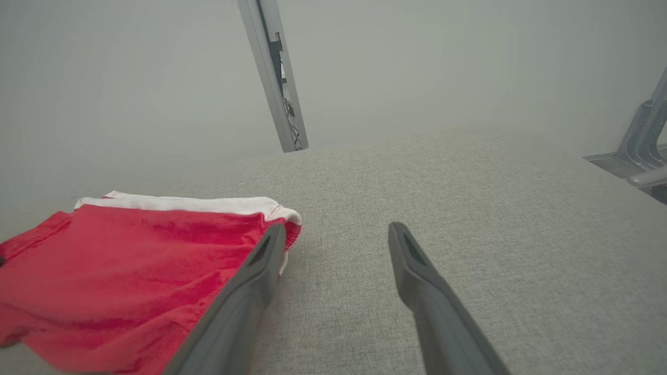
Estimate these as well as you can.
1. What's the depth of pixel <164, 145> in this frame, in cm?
63.4 cm.
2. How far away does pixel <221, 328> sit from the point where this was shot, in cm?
6.3 cm.
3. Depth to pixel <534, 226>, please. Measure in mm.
194 mm.
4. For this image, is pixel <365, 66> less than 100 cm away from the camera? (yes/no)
Yes.
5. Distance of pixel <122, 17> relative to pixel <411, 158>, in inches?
24.6 in.
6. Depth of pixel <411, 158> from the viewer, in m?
0.307 m.
